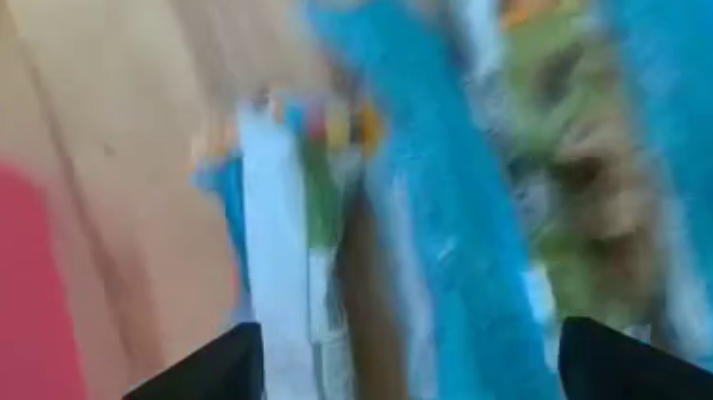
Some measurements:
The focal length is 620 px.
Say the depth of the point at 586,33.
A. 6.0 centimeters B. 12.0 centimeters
B
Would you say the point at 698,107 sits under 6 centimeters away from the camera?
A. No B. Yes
A
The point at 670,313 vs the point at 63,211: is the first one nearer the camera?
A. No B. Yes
B
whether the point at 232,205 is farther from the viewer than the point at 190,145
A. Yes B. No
B
